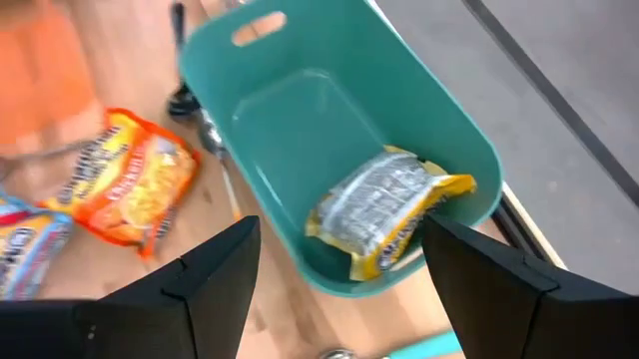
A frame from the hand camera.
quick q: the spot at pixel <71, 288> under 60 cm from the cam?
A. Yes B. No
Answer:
A
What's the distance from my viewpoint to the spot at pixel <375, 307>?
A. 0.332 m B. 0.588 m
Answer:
A
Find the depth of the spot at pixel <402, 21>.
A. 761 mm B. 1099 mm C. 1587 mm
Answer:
C
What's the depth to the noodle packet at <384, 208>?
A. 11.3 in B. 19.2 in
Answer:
A
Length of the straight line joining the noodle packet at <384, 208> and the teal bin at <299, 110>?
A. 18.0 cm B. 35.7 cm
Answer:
A
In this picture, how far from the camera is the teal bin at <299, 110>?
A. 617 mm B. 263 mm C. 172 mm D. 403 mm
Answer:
D
